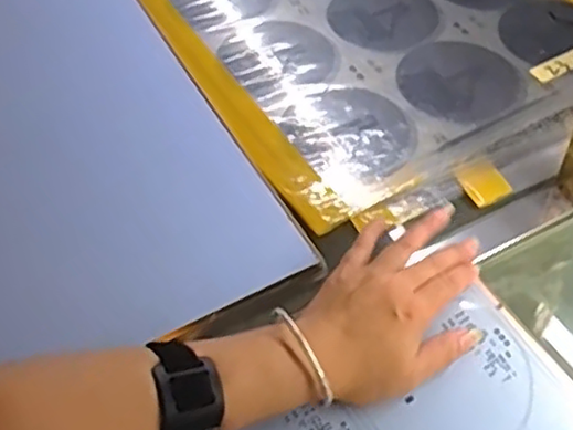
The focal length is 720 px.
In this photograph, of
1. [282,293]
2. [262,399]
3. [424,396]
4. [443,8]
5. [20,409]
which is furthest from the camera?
[443,8]

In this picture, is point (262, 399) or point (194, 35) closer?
point (262, 399)

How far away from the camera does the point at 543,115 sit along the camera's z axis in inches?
24.99

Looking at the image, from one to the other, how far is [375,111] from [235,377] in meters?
0.309

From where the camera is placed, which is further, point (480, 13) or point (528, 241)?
point (480, 13)

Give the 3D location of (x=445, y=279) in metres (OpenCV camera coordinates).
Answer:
(0.112, 0.045, 0.505)

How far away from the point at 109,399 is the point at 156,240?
0.506 m

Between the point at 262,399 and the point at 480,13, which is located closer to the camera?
the point at 262,399

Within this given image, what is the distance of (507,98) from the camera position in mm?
645

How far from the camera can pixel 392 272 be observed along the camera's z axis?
50.2 centimetres

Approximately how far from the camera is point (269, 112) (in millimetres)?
646

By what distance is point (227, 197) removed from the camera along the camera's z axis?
85.3 cm

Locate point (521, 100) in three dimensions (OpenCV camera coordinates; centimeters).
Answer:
(21.5, -10.5, 64.4)

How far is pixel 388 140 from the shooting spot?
620 millimetres

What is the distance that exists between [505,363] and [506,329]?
0.025 meters

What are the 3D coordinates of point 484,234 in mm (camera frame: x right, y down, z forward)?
(155, 15, 559)

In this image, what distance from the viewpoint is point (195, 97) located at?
2.592 ft

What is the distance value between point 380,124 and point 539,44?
19.9 centimetres

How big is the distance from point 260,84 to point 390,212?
190mm

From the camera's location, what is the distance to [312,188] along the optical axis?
58.4cm

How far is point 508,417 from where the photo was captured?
0.471 m

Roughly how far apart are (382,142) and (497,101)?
0.388 ft

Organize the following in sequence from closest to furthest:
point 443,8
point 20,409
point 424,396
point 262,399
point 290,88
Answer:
point 20,409 < point 262,399 < point 424,396 < point 290,88 < point 443,8
